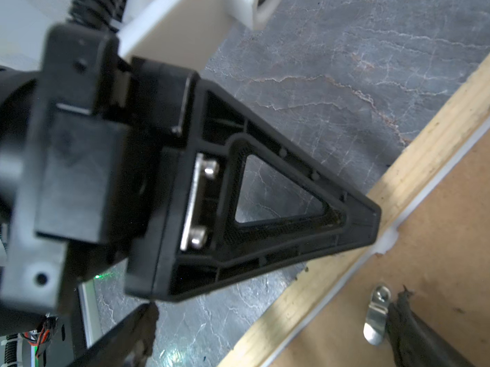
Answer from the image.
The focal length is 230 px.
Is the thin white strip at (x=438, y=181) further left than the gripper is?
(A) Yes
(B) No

(B)

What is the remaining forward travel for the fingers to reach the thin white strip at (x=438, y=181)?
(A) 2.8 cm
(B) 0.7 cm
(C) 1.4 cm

(A)

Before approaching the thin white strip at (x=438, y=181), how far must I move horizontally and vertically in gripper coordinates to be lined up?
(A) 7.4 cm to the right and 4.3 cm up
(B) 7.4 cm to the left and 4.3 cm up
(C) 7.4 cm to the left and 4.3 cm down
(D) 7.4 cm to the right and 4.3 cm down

(A)

